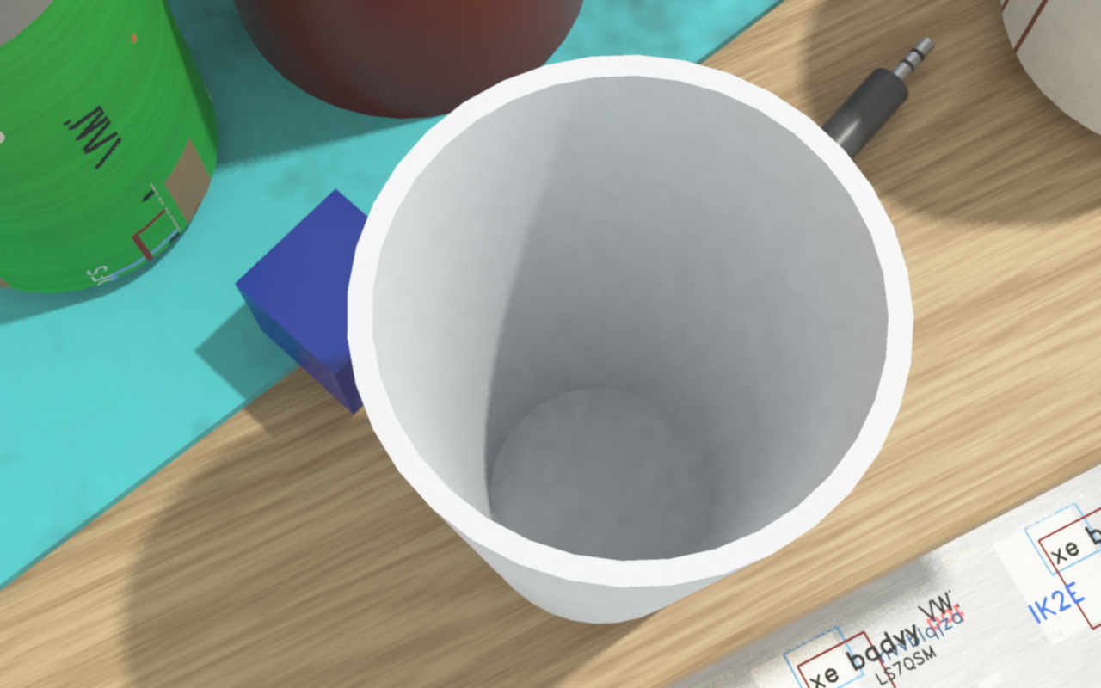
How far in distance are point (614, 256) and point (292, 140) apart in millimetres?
99

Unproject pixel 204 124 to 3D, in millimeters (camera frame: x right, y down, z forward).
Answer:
(-69, -44, 281)

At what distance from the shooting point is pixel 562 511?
27.3 centimetres

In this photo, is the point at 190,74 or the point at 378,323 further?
the point at 190,74

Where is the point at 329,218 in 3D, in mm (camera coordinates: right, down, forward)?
(-41, -24, 265)

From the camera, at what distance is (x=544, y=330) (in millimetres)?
250

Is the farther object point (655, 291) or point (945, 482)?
point (945, 482)

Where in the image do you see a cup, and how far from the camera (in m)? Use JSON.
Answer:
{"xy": [629, 328], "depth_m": 0.255}

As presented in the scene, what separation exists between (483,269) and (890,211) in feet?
0.381

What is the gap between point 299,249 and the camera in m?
0.263

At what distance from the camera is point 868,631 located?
95.2 cm

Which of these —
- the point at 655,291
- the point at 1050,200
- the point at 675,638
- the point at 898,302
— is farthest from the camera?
the point at 1050,200

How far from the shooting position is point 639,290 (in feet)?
0.788

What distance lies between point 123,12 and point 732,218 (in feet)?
0.343

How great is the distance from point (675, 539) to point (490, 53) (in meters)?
0.103

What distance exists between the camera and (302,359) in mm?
274

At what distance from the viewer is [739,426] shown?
0.816 ft

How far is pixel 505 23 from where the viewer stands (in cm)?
27.8
